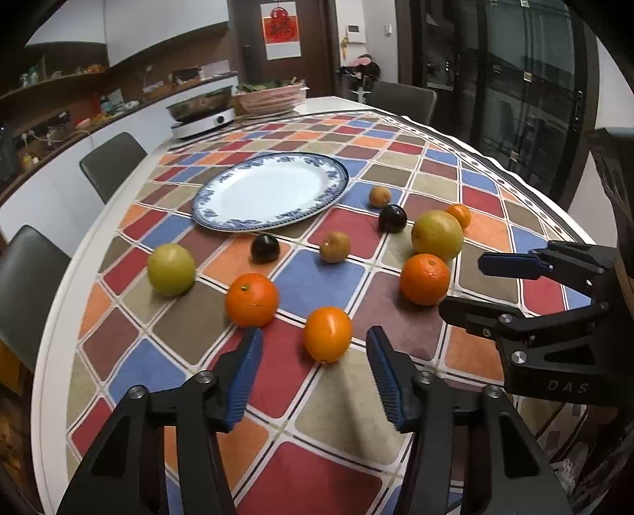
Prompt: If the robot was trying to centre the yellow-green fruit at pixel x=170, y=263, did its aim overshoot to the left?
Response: No

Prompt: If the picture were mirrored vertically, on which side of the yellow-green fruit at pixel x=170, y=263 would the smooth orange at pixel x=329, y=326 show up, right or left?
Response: Right

